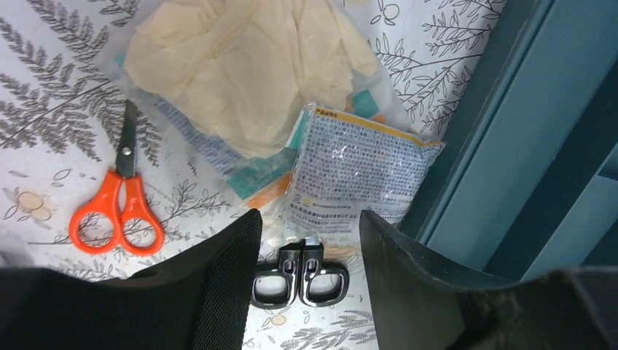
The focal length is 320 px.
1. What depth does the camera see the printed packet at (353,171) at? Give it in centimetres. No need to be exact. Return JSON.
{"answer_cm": 15}
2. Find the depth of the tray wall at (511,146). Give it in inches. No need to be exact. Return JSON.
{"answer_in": 7}
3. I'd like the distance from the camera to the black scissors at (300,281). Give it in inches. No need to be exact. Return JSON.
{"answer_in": 7}
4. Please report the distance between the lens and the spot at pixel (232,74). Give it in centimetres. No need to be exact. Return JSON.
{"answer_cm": 13}
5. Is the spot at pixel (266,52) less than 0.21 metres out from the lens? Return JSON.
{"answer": true}
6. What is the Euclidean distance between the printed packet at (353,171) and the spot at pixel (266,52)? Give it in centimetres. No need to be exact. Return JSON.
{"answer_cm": 6}
